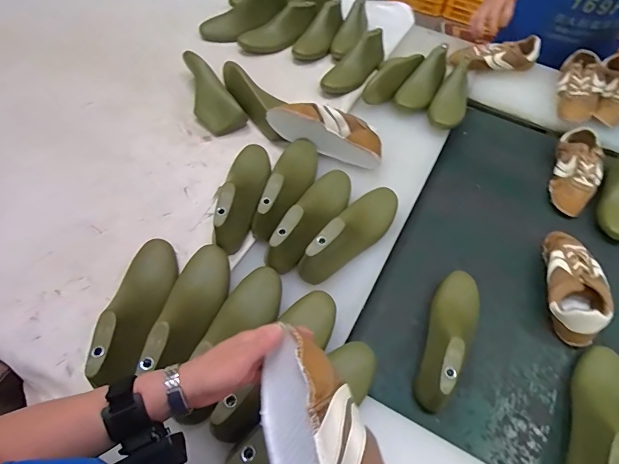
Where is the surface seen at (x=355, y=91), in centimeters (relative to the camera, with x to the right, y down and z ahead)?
(11.6, -35.8, 99.7)

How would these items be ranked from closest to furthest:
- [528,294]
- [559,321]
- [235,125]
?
[559,321]
[528,294]
[235,125]

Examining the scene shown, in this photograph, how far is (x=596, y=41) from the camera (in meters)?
1.124

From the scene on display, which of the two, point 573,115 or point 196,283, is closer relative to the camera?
point 196,283

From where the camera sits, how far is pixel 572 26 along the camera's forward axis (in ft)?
3.629

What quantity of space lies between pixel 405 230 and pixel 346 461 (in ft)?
1.880

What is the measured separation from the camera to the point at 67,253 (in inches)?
27.46

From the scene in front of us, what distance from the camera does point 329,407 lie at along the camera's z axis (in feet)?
1.026

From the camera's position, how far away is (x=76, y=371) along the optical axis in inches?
22.84

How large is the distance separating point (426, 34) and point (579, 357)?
0.996 metres

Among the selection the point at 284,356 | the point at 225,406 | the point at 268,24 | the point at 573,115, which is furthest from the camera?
the point at 268,24

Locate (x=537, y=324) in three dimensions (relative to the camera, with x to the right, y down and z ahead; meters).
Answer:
(0.421, 0.171, 0.725)

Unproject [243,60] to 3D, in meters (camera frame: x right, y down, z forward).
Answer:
(-0.181, -0.468, 1.068)

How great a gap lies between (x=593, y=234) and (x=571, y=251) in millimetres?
147

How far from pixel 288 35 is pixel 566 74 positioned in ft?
2.448

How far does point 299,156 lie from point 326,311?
0.333 m

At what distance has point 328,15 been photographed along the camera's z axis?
109.2cm

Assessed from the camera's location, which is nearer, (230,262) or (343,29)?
(230,262)

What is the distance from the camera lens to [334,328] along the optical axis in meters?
0.645

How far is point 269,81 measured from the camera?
1.049 metres

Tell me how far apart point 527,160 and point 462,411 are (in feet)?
2.237

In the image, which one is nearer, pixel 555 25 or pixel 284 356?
pixel 284 356

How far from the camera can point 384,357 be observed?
0.658 meters
